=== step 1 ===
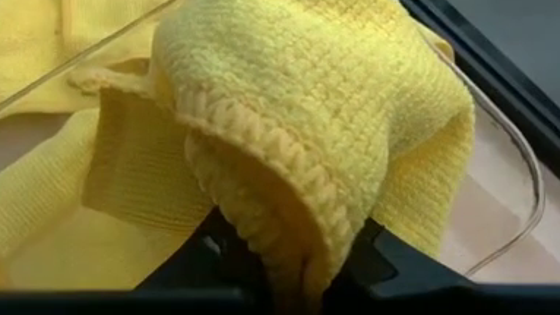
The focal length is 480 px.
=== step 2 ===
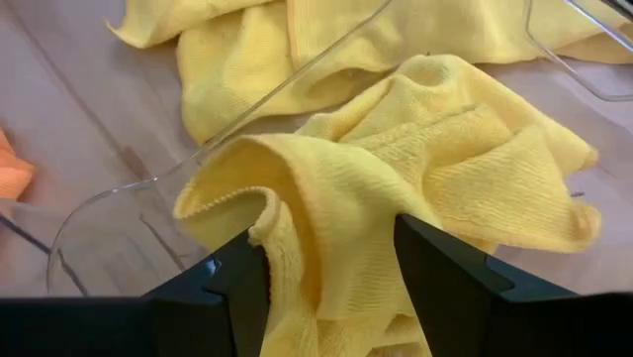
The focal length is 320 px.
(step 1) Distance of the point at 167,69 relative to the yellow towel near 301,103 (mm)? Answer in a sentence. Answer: It comes to 26 mm.
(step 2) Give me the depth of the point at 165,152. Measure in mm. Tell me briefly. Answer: Maybe 246 mm.
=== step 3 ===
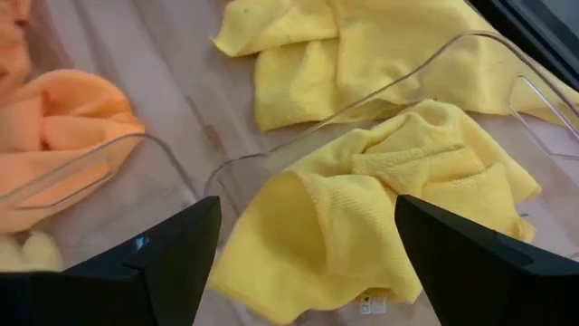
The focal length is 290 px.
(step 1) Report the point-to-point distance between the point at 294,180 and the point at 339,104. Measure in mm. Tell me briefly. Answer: Approximately 16 mm.
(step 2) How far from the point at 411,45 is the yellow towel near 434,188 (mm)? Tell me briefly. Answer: Close to 149 mm.
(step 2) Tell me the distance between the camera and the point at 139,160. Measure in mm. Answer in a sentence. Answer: It's 246 mm away.
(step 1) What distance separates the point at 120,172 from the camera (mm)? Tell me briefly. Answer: Close to 134 mm.
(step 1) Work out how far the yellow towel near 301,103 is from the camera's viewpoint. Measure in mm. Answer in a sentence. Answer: Its depth is about 79 mm.
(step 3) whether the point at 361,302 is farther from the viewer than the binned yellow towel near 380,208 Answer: yes
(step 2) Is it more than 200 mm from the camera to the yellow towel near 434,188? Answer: no
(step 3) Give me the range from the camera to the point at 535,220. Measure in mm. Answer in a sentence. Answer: The camera is 282 mm from the point at 535,220.
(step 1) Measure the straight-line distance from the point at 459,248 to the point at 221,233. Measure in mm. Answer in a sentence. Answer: My estimate is 262 mm.
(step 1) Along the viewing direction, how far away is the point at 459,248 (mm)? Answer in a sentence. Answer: The depth is 303 mm.
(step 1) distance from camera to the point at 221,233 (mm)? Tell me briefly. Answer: About 73 mm from the camera.
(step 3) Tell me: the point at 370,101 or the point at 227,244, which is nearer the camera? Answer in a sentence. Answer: It's the point at 227,244.
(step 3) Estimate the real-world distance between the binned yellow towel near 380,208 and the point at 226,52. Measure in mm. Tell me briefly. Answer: Around 247 mm.
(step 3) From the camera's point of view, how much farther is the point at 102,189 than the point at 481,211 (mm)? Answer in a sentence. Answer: The point at 102,189 is 105 mm farther back.
